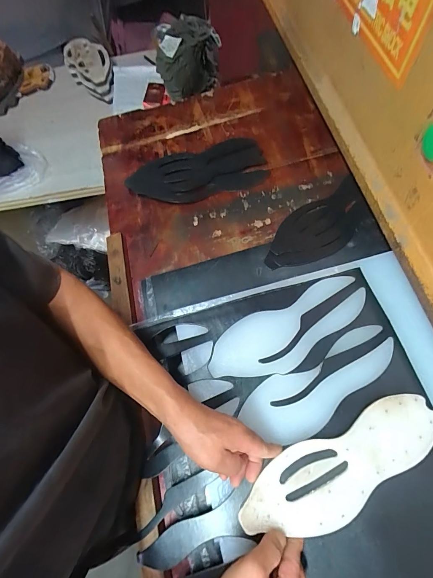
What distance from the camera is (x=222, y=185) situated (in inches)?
26.33

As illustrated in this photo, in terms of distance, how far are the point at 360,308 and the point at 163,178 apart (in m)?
0.48

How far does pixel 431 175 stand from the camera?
395mm

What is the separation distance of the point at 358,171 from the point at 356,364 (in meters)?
0.32

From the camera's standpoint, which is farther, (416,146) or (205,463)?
(416,146)

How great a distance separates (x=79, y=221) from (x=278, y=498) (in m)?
1.20

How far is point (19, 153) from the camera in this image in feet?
2.96

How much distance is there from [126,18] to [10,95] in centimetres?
130.1

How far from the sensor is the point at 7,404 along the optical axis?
0.23 meters

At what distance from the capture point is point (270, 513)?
1.241 ft

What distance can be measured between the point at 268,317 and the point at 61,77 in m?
1.15

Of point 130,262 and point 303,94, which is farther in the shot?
point 303,94

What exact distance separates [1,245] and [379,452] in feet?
1.68

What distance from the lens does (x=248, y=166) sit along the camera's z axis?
2.187 feet

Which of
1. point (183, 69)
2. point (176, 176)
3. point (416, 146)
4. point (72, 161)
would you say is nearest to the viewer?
point (416, 146)

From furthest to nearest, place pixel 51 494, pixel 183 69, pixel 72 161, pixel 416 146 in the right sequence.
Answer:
1. pixel 72 161
2. pixel 183 69
3. pixel 416 146
4. pixel 51 494

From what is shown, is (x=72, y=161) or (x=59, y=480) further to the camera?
(x=72, y=161)

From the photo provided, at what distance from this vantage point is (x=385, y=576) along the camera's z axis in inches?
14.54

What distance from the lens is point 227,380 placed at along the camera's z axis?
0.48 metres

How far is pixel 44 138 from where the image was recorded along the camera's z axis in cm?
106.5

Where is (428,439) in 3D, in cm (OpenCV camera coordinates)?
(28.4, 20.0, 39.0)

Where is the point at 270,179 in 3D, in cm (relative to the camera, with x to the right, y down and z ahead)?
(11.6, -23.2, 65.8)

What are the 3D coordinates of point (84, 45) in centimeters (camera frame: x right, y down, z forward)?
(-43.1, -79.5, 104.7)
